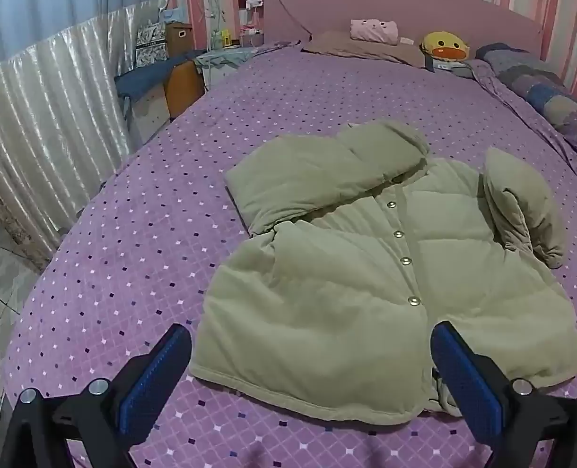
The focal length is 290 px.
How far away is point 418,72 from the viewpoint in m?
1.208

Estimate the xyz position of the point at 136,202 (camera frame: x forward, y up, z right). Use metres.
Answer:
(0.563, 0.069, -0.323)

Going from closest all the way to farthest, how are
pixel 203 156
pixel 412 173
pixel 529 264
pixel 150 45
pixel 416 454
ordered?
pixel 416 454
pixel 529 264
pixel 412 173
pixel 203 156
pixel 150 45

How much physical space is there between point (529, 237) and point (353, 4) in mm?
1746

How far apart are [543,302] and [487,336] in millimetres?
150

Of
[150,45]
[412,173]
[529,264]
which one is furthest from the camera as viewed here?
[150,45]

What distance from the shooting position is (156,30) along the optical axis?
1463 mm

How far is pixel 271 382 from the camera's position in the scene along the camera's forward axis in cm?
28.6

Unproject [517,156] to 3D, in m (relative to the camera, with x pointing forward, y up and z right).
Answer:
(0.685, 0.253, 0.704)

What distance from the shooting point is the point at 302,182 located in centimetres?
46.4

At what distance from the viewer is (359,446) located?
26.1 centimetres

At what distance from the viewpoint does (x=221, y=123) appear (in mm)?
790

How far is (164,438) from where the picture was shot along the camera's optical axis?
26.9 centimetres

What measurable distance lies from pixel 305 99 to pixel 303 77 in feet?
0.821

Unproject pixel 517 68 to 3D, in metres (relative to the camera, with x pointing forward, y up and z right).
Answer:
(1.037, 0.933, 1.215)

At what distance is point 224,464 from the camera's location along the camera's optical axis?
0.251m

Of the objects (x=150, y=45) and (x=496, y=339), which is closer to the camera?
(x=496, y=339)

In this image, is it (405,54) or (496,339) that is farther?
(405,54)

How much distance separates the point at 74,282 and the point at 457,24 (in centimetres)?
220.0

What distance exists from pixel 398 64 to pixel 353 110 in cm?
78.4

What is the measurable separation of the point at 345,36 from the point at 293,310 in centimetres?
172.8

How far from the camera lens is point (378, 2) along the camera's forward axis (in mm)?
1331

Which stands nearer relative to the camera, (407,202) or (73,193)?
(407,202)
